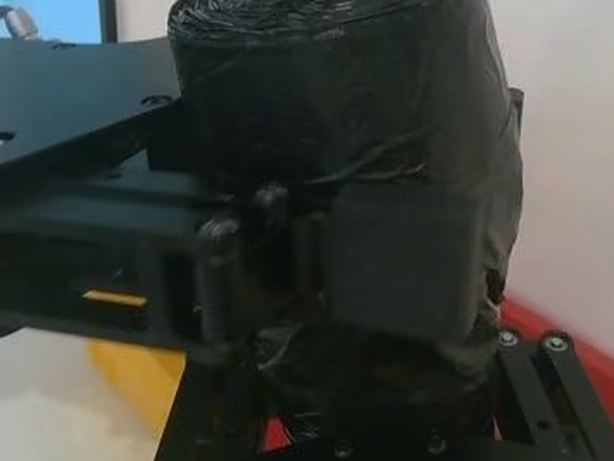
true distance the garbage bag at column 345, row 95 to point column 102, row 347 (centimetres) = 38.2
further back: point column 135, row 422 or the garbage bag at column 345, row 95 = point column 135, row 422
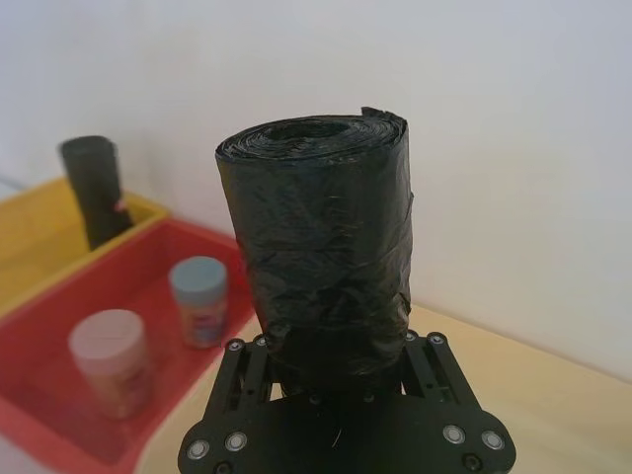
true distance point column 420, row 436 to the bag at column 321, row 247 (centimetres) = 5.8
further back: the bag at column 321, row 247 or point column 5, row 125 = point column 5, row 125
